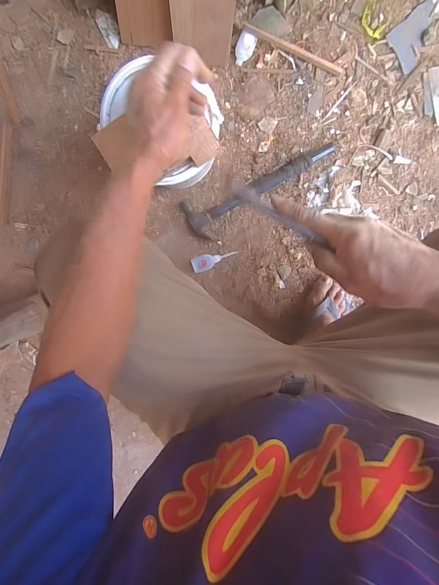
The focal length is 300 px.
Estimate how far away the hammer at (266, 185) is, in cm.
63.0
